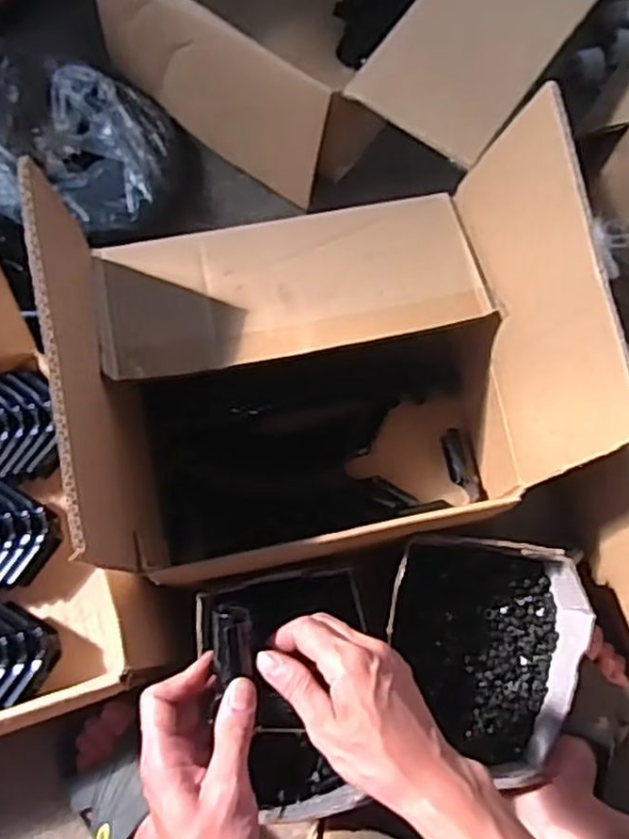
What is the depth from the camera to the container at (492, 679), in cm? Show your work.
Opposite edges: (500, 541), (500, 789)
Physical size parallel to the image plane ≈ 22.3 cm
Size in the image = 789 - 541 = 248 px
Focal length ≈ 730 px
Distance = focal length · physical size / size in the image = 730 · 22.3 / 248 = 65.6 cm
